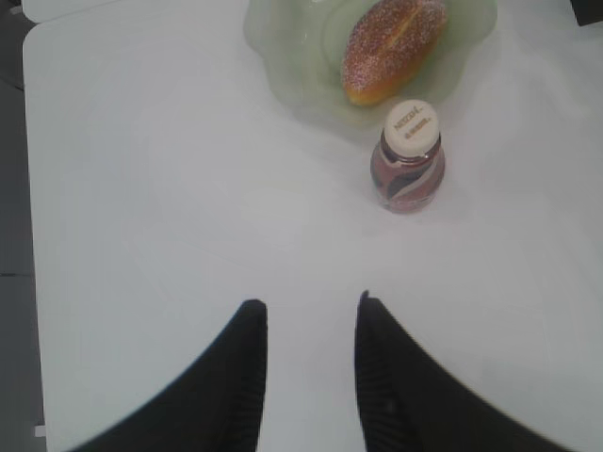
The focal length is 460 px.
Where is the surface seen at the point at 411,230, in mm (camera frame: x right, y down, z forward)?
(99, 18, 421)

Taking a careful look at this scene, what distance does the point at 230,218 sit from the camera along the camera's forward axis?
1.503ft

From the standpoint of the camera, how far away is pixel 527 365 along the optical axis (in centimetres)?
38.6

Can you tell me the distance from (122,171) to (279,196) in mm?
173

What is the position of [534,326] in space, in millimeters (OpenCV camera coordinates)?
(194, 97, 389)

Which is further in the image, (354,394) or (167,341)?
(167,341)

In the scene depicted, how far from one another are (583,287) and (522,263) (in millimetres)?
50

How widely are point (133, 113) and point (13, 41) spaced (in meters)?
0.886

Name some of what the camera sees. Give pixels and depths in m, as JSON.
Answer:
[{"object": "coffee", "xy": [408, 160], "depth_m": 0.289}]

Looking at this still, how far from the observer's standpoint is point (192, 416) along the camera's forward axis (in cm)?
6.9

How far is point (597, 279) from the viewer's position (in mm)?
386

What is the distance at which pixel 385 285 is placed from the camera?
0.418 meters

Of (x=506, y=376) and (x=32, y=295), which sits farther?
(x=32, y=295)

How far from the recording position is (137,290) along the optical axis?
466 mm

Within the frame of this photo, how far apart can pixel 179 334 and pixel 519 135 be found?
1.202ft

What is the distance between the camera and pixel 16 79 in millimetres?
1122

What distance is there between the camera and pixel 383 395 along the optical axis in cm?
8.8

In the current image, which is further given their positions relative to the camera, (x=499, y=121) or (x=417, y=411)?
(x=499, y=121)
